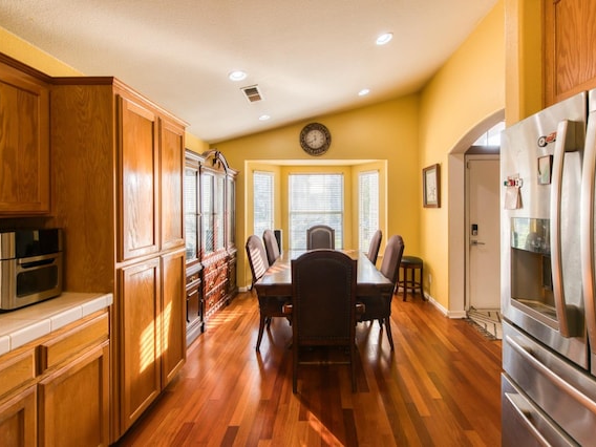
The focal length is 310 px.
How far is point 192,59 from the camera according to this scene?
2.55m

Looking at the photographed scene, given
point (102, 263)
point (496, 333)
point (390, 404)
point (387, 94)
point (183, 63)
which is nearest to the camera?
point (102, 263)

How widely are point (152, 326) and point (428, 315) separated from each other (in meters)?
3.28

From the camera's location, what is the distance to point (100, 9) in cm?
182

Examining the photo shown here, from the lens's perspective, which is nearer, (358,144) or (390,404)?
(390,404)

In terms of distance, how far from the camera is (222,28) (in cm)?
224

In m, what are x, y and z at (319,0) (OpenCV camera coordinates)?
(0.15, -1.53, 2.15)

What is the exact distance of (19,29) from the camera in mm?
1902

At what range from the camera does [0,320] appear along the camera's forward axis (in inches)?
53.7

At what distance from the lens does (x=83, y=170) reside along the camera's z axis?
1.75 metres

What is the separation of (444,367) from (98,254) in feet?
9.00

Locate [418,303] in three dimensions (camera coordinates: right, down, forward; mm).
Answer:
(1753, 1170, 4487)

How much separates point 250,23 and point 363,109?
126 inches

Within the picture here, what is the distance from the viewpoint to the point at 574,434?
94cm

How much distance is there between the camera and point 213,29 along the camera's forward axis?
2234 millimetres

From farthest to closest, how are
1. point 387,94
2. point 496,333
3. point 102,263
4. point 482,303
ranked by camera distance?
1. point 387,94
2. point 482,303
3. point 496,333
4. point 102,263

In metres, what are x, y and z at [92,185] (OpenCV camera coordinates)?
(-1.11, -0.21, 1.74)

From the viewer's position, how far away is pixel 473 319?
3.80m

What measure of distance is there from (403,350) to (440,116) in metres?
3.07

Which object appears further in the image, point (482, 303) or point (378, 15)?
point (482, 303)

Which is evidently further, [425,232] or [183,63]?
[425,232]

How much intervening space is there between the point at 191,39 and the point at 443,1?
203cm

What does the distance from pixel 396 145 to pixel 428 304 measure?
255cm
